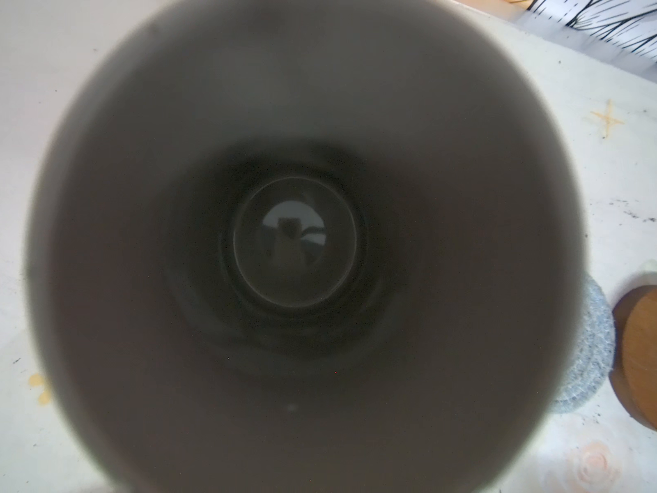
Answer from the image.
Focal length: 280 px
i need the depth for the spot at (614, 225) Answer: 25.8 cm
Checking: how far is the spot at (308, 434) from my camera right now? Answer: 7.0 cm
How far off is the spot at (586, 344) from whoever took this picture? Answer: 23.2 cm
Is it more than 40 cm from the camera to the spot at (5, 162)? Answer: nope
